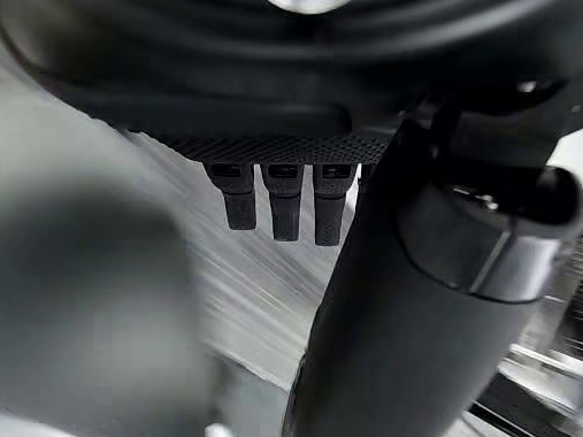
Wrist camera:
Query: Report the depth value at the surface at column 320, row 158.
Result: It's about 9.1 cm away.
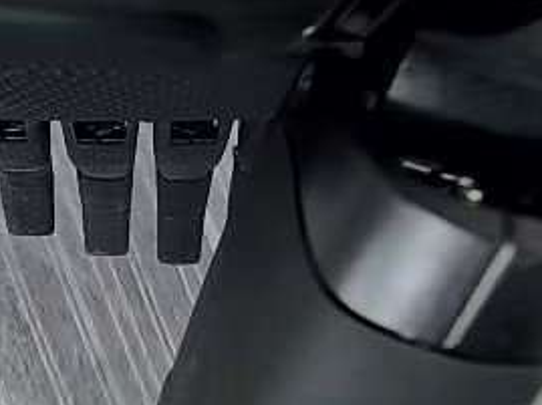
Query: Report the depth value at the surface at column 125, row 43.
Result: It's about 6.4 cm away.
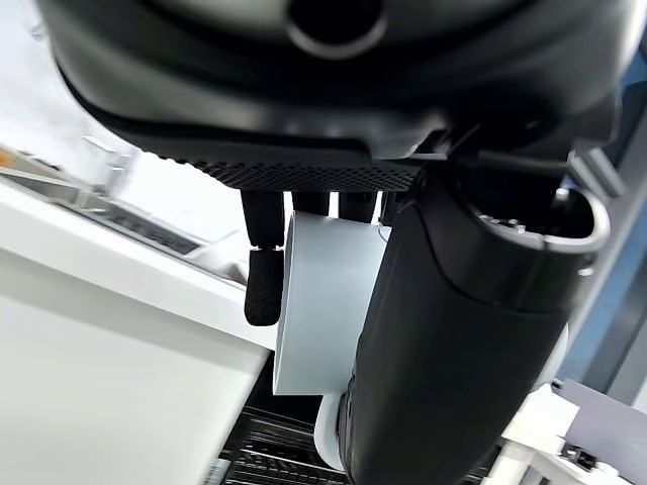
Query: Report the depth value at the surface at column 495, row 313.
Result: It's about 6.5 cm away.
